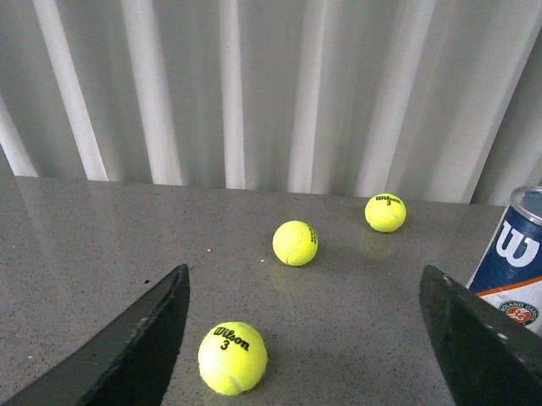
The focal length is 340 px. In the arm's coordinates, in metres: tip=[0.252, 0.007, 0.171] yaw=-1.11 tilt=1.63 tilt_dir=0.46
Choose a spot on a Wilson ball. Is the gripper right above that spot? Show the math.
Wilson ball: pixel (232, 358)
Spot straight below the gripper: below the picture
Offset right in the picture: about -0.038 m
Offset up in the picture: about 0.137 m
Picture right, in the arm's axes = (cos(yaw), sin(yaw)) = (cos(-1.11), sin(-1.11)) = (0.445, -0.896)
Picture up, in the arm's axes = (-sin(yaw), cos(yaw)) = (0.896, 0.445)
Move = offset right * picture right + offset up * picture up = -0.038 * (0.445, -0.896) + 0.137 * (0.896, 0.445) = (0.106, 0.095) m
Goal = tip + move = (0.252, 0.007) + (0.106, 0.095) = (0.358, 0.102) m
Length of the move = sqrt(0.106^2 + 0.095^2) = 0.142 m
Lined up (within 0.02 m)? 0.142 >= 0.02, so no
